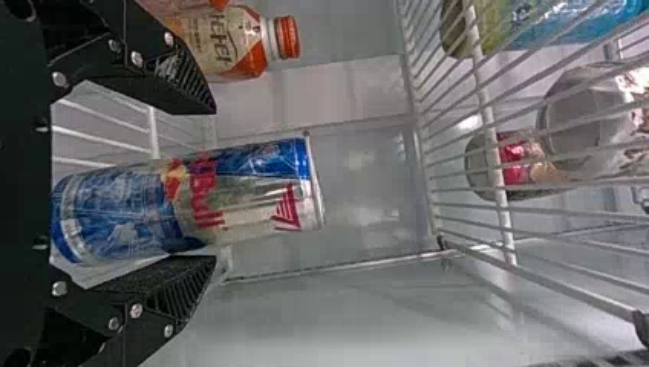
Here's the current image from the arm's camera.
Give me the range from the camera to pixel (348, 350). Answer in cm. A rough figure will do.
The distance between the lens and pixel (348, 350) is 20 cm.
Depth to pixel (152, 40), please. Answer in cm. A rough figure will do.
In camera coordinates, pixel (152, 40) has a depth of 13 cm.
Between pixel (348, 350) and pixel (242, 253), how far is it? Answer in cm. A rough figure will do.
In the real scene, pixel (242, 253) and pixel (348, 350) are separated by 28 cm, point to point.
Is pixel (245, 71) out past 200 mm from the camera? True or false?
True
